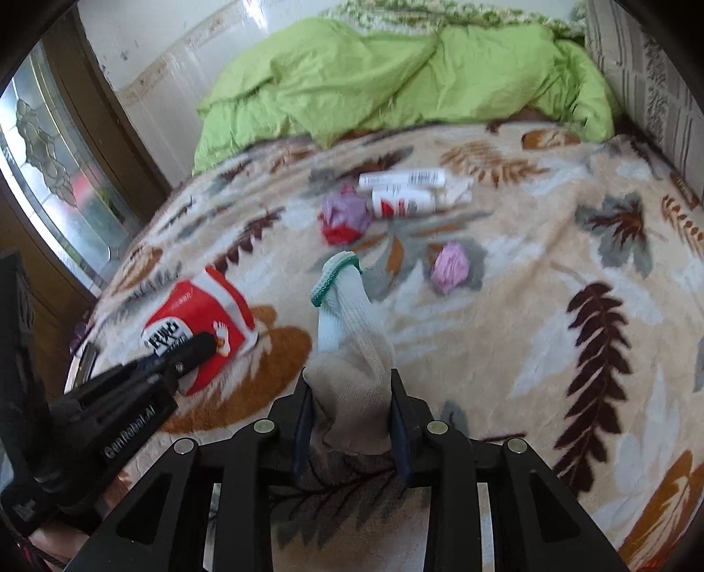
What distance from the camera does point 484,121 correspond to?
1.255ft

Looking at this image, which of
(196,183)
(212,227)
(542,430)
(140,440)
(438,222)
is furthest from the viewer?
(196,183)

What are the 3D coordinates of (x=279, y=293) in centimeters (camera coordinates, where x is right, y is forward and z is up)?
(-6.0, 23.6, 0.9)

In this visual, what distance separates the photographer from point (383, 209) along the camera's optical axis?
0.246 m

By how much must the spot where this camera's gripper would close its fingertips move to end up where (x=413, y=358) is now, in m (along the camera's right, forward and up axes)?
(0.040, 0.032, 0.003)

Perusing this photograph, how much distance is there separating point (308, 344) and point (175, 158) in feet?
4.093

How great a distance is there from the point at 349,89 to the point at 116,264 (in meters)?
0.957

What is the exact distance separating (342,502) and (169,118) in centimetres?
131.2

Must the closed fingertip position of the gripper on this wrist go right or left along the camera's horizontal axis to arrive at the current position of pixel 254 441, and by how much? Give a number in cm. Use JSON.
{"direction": "left", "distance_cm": 2.8}

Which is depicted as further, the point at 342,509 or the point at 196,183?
the point at 196,183

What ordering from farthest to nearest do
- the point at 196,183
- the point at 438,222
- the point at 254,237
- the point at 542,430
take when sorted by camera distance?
1. the point at 196,183
2. the point at 254,237
3. the point at 438,222
4. the point at 542,430

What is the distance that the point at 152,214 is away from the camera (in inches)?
34.03

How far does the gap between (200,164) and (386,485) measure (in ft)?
2.711

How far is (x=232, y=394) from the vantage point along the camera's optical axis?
17.9cm

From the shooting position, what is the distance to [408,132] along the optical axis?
40.9 cm

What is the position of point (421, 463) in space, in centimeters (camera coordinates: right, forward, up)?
(2.1, 6.5, -4.6)

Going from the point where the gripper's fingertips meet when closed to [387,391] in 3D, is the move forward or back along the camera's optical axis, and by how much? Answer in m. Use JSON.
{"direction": "back", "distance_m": 0.031}

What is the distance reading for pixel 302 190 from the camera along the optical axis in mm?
351

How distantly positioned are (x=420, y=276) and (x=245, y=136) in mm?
542

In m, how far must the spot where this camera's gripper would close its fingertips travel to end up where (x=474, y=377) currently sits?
0.073

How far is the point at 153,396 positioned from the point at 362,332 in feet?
0.316

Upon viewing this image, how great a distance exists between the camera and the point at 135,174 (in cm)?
75.2

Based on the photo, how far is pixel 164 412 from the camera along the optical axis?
0.091 meters

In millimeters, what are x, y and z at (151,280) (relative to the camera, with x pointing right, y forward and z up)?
(-297, 331, 35)

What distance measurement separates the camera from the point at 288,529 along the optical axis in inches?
4.39

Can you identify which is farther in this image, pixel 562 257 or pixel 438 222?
pixel 438 222

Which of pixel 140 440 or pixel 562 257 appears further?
pixel 562 257
